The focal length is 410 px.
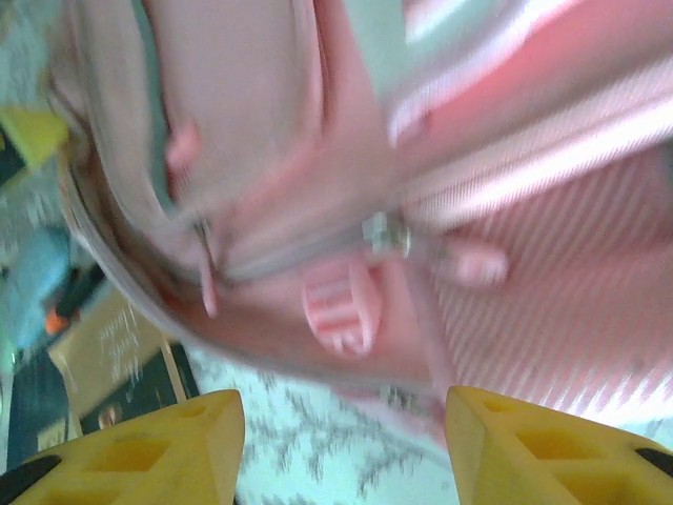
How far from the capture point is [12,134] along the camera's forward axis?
0.22m

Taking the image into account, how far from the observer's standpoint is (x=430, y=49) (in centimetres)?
11.3

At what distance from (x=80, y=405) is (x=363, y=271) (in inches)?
12.58

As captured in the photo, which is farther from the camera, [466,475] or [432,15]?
[432,15]

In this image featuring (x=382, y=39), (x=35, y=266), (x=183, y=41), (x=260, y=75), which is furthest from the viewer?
(x=35, y=266)

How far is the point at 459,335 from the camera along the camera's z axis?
136 mm

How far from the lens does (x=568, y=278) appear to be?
0.386 feet

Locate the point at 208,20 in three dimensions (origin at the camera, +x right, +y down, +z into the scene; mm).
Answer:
(-54, -96, 169)

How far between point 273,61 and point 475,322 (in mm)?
116

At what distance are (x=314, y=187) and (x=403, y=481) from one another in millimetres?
133

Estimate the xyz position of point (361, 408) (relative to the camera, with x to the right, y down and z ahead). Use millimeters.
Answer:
(10, 74, 193)

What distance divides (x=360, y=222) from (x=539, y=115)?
0.06 meters

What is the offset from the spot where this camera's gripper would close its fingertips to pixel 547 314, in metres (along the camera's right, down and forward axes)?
(0.061, -0.017, 0.028)

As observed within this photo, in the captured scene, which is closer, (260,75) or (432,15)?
(432,15)

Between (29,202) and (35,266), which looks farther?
(29,202)

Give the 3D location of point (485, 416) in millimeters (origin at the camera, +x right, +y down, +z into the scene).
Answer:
(26, 30, 74)

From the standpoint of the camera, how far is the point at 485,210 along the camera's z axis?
0.393 feet

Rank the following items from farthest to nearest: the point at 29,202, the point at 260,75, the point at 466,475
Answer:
the point at 29,202
the point at 260,75
the point at 466,475

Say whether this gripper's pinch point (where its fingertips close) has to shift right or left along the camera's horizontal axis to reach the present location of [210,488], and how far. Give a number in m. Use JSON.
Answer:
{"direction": "left", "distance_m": 0.024}

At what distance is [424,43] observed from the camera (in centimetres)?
11.4

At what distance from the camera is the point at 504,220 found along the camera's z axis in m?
0.12

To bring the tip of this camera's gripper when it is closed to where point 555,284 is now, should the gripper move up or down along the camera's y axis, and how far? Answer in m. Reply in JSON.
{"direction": "up", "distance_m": 0.026}

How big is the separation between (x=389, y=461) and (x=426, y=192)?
12.9 centimetres

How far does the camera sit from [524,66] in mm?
101

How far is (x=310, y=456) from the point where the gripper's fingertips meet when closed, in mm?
139

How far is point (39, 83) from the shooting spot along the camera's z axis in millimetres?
457
